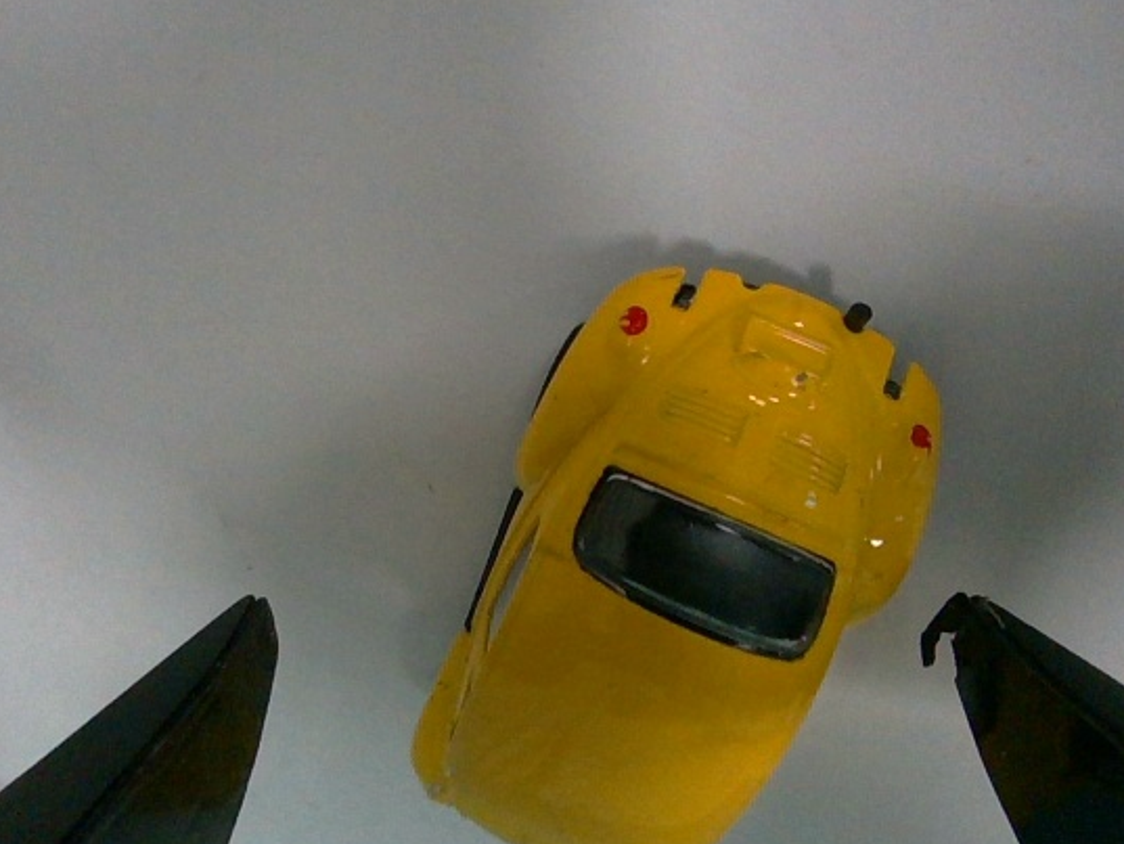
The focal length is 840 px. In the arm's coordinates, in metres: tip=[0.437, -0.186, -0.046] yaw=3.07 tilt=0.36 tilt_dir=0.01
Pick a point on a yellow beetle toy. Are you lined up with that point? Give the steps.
Yellow beetle toy: at (691, 627)
Spot straight below the gripper: (595, 602)
Offset right in the image ≈ 0.012 m
Offset up in the image ≈ 0.010 m (as if seen from straight overhead; perspective puts the point's pixel below the landing spot)
Image right, in the arm's axes = (cos(yaw), sin(yaw)) = (cos(3.07), sin(3.07)) = (-0.997, 0.072)
Image up, in the arm's axes = (-sin(yaw), cos(yaw)) = (-0.072, -0.997)
Move = offset right · image right + offset up · image up = 0.012 · (-0.997, 0.072) + 0.010 · (-0.072, -0.997) = (-0.013, -0.009) m
Target = tip + move = (0.437, -0.186) + (-0.013, -0.009) = (0.424, -0.195) m
Distance to move = √((-0.013)² + (-0.009)²) = 0.016 m
Lined up (within 0.02 m)? 0.016 < 0.02, so yes
